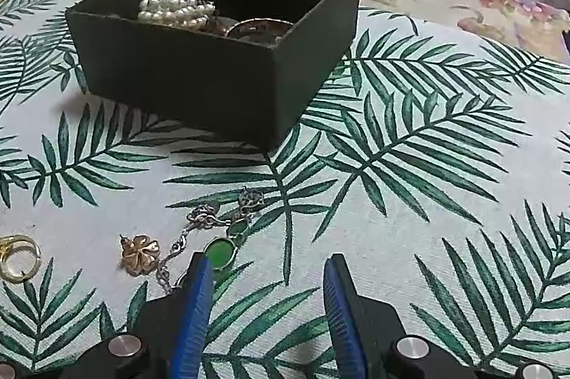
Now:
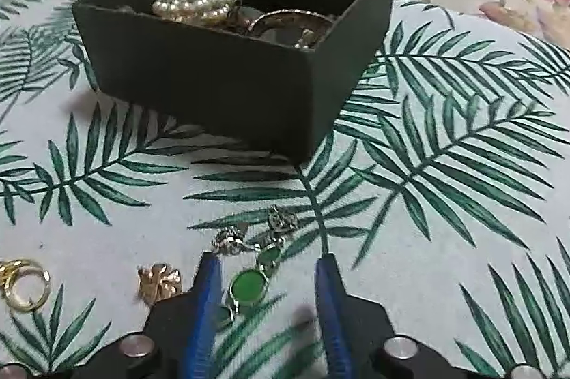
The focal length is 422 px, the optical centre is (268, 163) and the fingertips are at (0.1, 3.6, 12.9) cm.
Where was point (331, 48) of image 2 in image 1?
[293, 48]
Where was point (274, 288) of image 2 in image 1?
[242, 257]
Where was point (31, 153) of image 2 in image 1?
[25, 146]
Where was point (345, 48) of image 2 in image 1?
[309, 50]
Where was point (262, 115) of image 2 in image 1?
[235, 111]
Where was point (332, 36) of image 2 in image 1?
[292, 36]
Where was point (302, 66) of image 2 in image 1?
[269, 64]
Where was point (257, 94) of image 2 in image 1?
[229, 89]
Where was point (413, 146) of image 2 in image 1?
[373, 137]
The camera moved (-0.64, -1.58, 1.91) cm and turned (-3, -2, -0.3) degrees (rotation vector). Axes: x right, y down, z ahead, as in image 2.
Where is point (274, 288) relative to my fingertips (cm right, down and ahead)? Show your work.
Match in image 1: (242, 257)
Lens distortion: small
Corrected for the turn = (242, 257) rotated by (3, 2, 0.3) degrees = (257, 234)
Shift in y = 234 - 288 = -54 px
Pixels from centre = 234 - 163 = 71 px
Depth = (focal length × move down - pixels from centre × move ahead) / shift = (422 × (-1.58) - 71 × 1.91) / (-54) = (-666.76 - 135.61) / (-54) = -802.37 / (-54) = 14.9 cm
Right of the camera ≈ 0.2 cm
Down from the camera ≈ 4.6 cm
From the fingertips = (right, down, depth) - fingertips = (0.2, 4.6, 14.9) - (0.1, 3.6, 12.9) = (0.1, 1.0, 2.0) cm
Between the fingers? no
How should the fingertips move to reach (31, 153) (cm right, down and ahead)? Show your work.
Match in image 1: (25, 146)
Lens distortion: large, but it has little effect on this depth
Corrected for the turn = (25, 146) rotated by (3, 2, 0.3) degrees = (44, 123)
Shift in y = 123 - 153 = -30 px
Pixels from centre = 123 - 163 = -40 px
Depth = (focal length × move down - pixels from centre × move ahead) / shift = (422 × (-1.58) - (-40) × 1.91) / (-30) = (-666.76 - (-76.4)) / (-30) = -590.36 / (-30) = 19.7 cm
Right of the camera ≈ -12.5 cm
Down from the camera ≈ -0.5 cm
From the fingertips = (right, down, depth) - fingertips = (-12.5, -0.5, 19.7) - (0.1, 3.6, 12.9) = (-12.6, -4.1, 6.8) cm
Between the fingers? no
